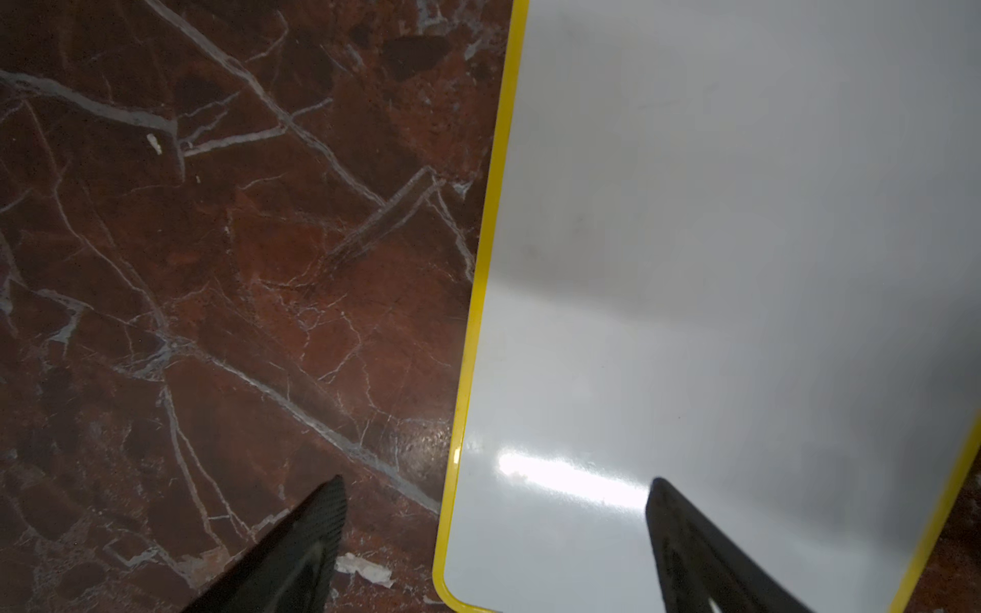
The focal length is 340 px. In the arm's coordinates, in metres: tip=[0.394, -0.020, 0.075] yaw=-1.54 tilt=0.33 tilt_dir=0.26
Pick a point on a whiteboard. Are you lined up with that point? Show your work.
Whiteboard: pixel (723, 330)
Going straight down, the gripper lands at: (498, 401)
Offset right in the image ≈ 0.093 m
Offset up in the image ≈ 0.032 m
Image right, in the arm's axes = (cos(yaw), sin(yaw)) = (cos(-1.54), sin(-1.54)) = (0.031, -1.000)
Image up, in the arm's axes = (-sin(yaw), cos(yaw)) = (1.000, 0.031)
Move = offset right × image right + offset up × image up = 0.093 × (0.031, -1.000) + 0.032 × (1.000, 0.031) = (0.035, -0.092) m
New position = tip + move = (0.394, -0.020) + (0.035, -0.092) = (0.429, -0.112) m
Length of the move = √(0.035² + (-0.092)²) = 0.098 m
Lined up (within 0.02 m)? 0.098 ≥ 0.02, so no
